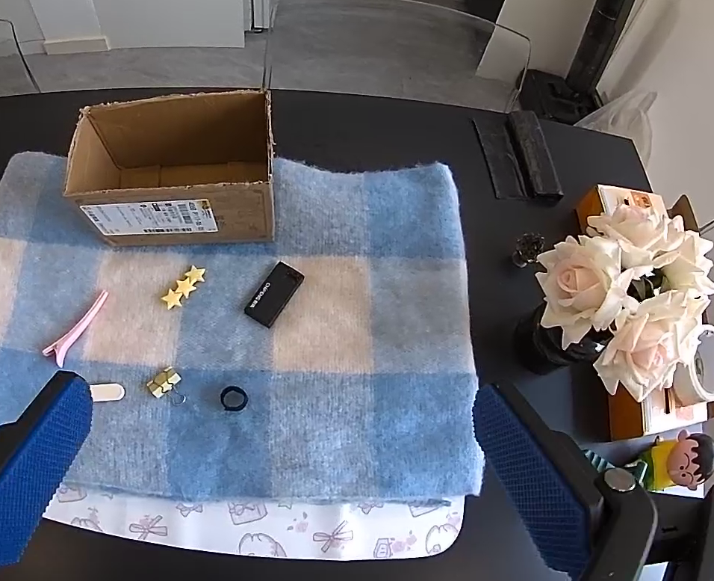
From where this photo was taken, how far away is the spot at pixel [461, 25]?
24.1 inches
is the camera less than 20 inches away from the spot at pixel [470, 178]
No
Which is closer to where the photo was taken from, the spot at pixel [527, 124] or the spot at pixel [173, 60]?
The spot at pixel [527, 124]
nearer the camera? the spot at pixel [18, 52] or the spot at pixel [85, 303]
The spot at pixel [85, 303]
